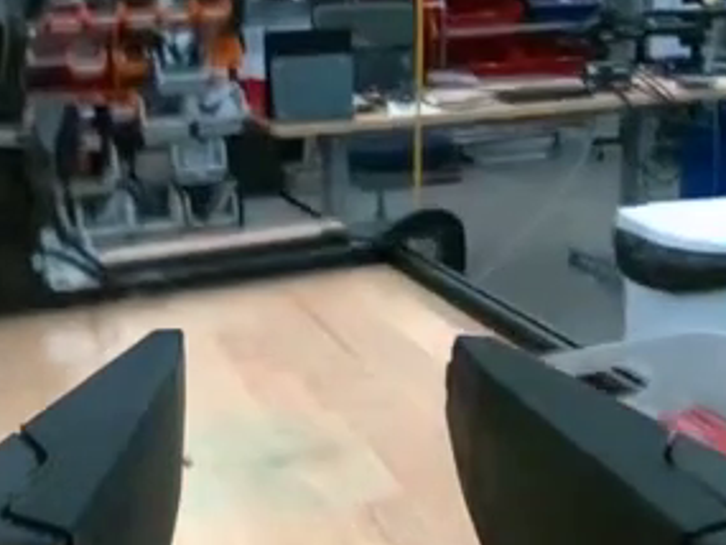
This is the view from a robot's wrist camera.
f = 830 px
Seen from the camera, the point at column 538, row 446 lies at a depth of 0.3 feet.
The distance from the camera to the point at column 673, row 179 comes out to 10.0 feet.
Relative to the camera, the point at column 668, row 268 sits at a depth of 5.6 feet.
